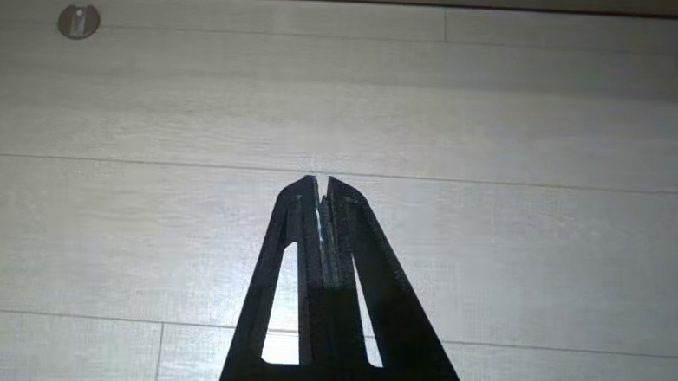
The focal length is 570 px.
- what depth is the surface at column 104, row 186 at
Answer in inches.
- 26.7 in
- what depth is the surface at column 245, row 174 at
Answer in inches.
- 27.6 in
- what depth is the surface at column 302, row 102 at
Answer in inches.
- 29.1 in
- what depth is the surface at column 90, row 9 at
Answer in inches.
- 29.8 in
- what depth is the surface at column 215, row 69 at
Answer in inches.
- 29.3 in
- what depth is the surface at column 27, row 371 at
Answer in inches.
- 23.4 in
